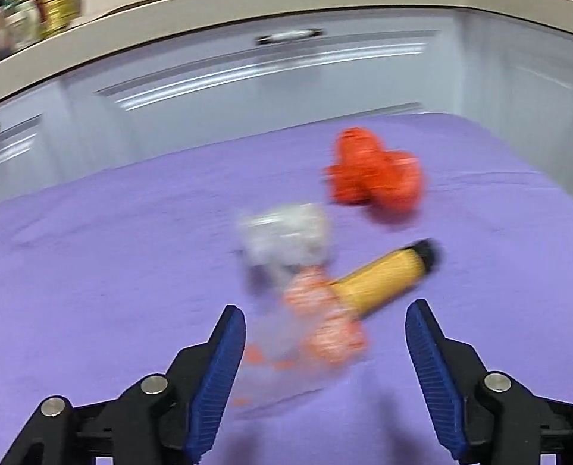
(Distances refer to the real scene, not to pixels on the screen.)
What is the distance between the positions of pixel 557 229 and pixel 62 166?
703 millimetres

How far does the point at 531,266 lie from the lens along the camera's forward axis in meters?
0.20

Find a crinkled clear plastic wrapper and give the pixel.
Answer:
[287, 233]

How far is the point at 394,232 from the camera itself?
0.806 ft

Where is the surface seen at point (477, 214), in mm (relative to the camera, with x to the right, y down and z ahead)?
(143, -13, 247)

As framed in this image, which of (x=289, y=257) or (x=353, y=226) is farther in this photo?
(x=353, y=226)

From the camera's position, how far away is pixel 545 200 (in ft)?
0.82

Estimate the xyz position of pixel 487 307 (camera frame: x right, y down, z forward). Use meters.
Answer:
(0.114, 0.044, 0.183)

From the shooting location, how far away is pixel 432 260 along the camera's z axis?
0.666 feet

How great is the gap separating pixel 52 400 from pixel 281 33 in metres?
0.62

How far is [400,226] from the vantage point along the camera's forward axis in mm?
250

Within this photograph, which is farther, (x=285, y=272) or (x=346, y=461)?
(x=285, y=272)

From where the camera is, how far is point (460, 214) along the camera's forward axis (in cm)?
25.0

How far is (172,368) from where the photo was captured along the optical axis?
89 mm

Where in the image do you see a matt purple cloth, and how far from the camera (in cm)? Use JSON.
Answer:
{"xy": [82, 275], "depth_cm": 25.3}

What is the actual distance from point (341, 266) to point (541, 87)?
0.61 metres

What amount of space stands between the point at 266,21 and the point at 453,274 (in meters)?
0.52

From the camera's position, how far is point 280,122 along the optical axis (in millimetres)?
658

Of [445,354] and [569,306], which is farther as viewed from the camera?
[569,306]
